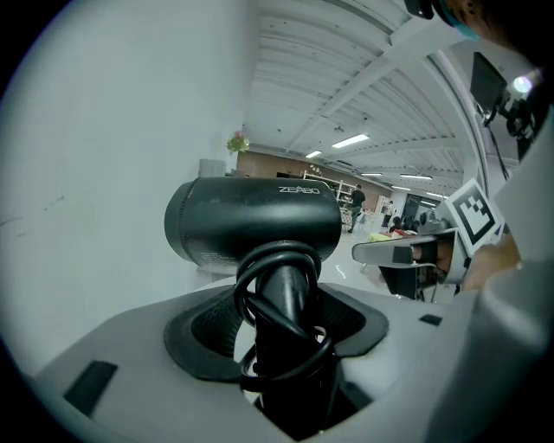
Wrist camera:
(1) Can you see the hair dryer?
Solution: yes
